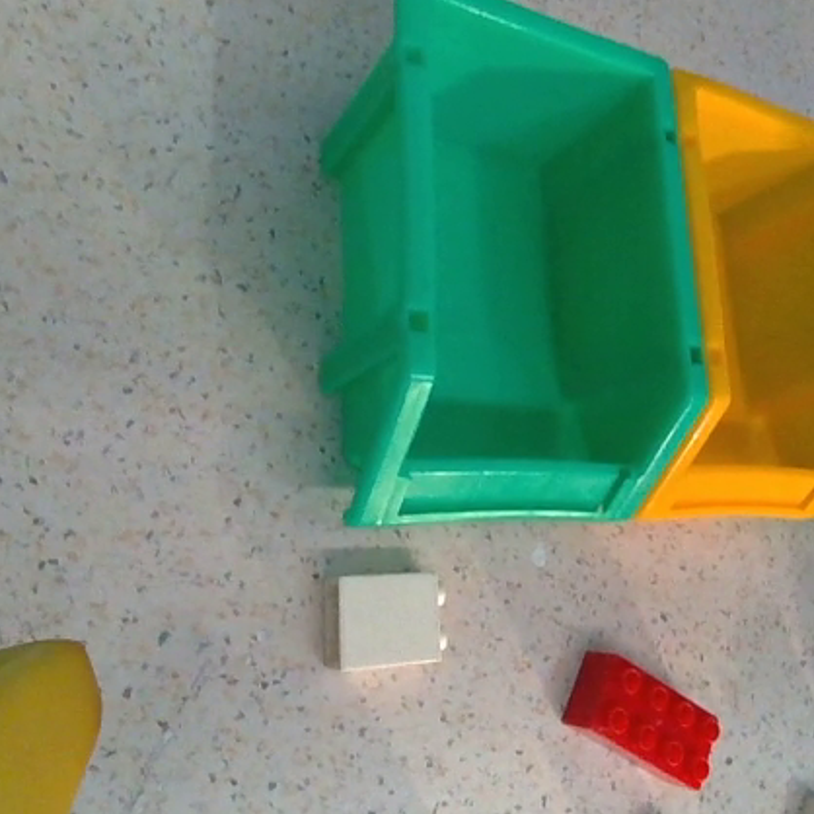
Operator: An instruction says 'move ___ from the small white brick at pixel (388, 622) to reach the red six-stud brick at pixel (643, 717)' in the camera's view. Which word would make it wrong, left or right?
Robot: Left.
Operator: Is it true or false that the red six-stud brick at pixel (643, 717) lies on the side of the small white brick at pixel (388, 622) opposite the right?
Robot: False.
